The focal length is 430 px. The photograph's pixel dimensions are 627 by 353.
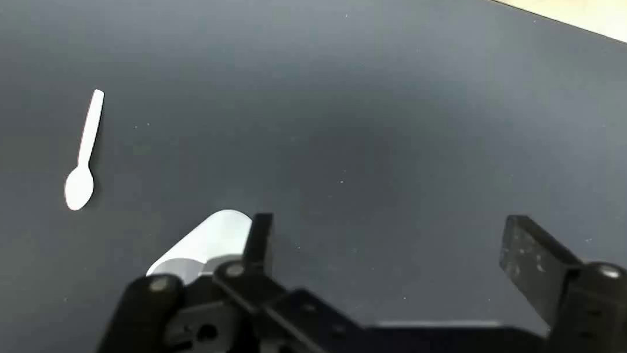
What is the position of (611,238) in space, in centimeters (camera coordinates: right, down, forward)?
(31.8, 6.6, 45.6)

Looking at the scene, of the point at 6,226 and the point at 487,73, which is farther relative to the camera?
the point at 6,226

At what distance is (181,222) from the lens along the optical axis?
512 mm

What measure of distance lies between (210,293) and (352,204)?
375 millimetres

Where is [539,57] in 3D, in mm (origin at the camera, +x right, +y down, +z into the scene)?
(218, -115, 413)

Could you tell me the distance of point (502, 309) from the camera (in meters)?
0.496

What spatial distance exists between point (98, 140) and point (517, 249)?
0.475 meters

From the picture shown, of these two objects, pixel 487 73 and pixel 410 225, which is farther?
pixel 410 225

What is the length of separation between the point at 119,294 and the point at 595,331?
57.5 cm

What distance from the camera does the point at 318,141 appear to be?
1.519ft

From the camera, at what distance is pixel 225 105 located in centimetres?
46.4

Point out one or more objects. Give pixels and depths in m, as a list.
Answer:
- mug [216,237]: 0.418 m

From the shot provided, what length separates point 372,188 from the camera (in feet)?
1.548

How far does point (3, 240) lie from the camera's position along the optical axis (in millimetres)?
551

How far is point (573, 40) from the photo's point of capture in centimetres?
40.6

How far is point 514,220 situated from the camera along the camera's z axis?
0.153m

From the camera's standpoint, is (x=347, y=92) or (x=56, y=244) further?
(x=56, y=244)

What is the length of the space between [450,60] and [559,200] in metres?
0.189
